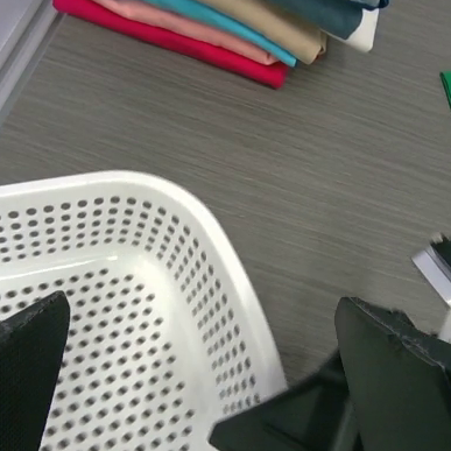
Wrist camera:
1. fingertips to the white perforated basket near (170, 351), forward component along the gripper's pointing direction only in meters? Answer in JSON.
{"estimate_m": 0.073}
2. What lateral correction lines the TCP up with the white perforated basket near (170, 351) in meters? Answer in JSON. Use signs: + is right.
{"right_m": -0.029}
